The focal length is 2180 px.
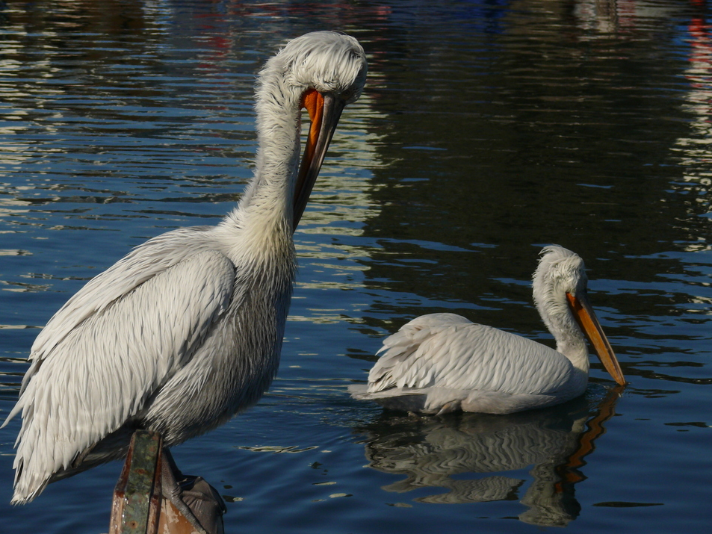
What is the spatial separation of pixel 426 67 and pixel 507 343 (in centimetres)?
2277

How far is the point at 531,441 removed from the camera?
1139 cm

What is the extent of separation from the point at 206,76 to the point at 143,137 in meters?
7.95

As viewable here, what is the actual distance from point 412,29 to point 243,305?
36.9 metres

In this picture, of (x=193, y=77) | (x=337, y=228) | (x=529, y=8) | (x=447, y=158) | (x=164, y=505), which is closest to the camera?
(x=164, y=505)

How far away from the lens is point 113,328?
745cm

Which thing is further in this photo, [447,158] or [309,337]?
[447,158]

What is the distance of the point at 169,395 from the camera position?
24.8ft

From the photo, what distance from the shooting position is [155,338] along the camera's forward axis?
24.4ft

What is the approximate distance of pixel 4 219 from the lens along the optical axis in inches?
688

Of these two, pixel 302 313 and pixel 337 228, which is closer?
pixel 302 313

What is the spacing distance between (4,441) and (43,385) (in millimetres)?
3023

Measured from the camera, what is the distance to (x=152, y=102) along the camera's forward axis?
2719 centimetres

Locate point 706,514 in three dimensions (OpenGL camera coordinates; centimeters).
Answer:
(155, -109, -961)

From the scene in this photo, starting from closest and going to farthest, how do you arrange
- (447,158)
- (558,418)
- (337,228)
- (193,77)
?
(558,418) < (337,228) < (447,158) < (193,77)

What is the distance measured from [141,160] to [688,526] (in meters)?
12.5

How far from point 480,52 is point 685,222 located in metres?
19.9

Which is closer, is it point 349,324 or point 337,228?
point 349,324

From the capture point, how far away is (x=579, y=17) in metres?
51.4

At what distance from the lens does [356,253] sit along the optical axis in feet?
54.8

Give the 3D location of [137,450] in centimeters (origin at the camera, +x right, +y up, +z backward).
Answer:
(-68, -57, -676)

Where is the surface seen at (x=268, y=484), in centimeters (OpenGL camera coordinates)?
(-39, -98, -984)

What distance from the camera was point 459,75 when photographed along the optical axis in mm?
33127
